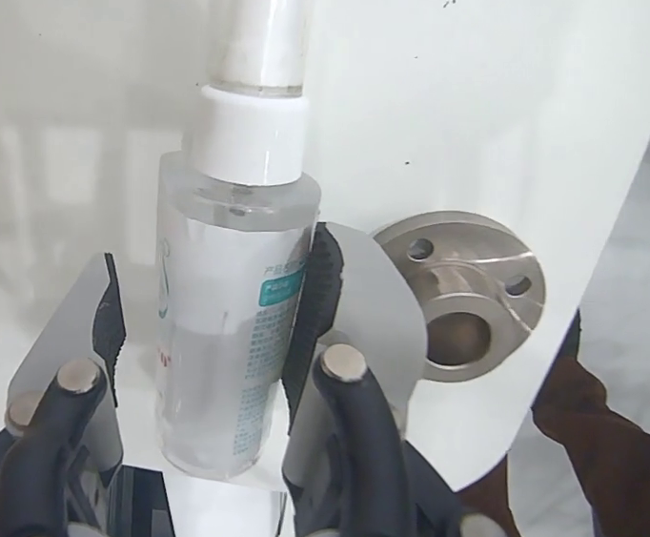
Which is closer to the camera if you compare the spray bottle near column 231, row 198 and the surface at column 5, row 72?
spray bottle near column 231, row 198

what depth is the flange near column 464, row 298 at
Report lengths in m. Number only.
0.14

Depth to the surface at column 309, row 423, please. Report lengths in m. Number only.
0.09

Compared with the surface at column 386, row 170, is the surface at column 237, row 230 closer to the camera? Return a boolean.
True

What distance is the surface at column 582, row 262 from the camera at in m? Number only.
0.15

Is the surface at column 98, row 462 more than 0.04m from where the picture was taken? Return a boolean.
True

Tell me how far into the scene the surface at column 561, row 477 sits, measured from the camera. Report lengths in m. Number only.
1.16

